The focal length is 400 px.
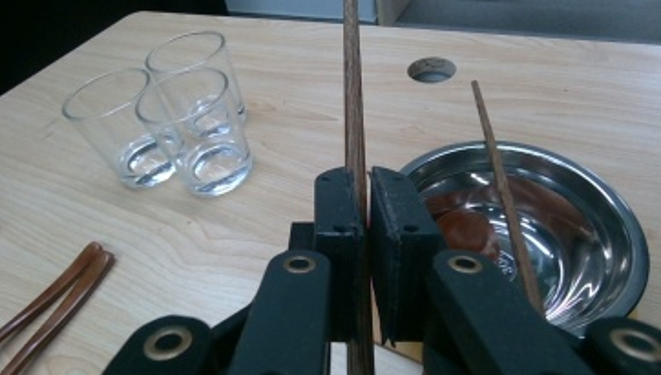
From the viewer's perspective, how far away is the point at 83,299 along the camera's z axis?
285 mm

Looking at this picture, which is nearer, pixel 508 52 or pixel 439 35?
pixel 508 52

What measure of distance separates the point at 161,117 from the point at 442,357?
311 mm

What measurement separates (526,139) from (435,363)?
11.79 inches

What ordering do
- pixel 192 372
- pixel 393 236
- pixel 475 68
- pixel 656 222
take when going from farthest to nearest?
pixel 475 68, pixel 656 222, pixel 393 236, pixel 192 372

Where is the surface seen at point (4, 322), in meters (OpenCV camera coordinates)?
(-0.236, 0.098, 0.286)

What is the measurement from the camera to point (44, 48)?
3.873ft

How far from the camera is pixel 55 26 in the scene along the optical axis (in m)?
1.19

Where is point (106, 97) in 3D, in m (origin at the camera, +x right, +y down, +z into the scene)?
(-0.199, -0.080, 0.346)

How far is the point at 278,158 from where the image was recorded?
35.9 centimetres

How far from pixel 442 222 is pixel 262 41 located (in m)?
0.38

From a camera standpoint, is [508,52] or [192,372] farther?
[508,52]

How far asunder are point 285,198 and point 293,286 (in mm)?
262

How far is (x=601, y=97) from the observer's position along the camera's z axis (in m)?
0.35

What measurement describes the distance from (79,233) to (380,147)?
0.27m

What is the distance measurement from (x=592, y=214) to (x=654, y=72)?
22.8 centimetres

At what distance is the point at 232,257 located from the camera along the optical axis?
0.963 feet

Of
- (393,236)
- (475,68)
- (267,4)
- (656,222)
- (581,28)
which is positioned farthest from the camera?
(267,4)

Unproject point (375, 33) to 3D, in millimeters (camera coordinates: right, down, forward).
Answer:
(55, -190, 486)

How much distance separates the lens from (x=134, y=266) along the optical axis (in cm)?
30.2

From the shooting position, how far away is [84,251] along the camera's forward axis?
309 mm

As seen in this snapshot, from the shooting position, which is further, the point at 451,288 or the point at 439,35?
the point at 439,35

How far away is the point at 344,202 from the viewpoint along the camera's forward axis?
3.45 inches
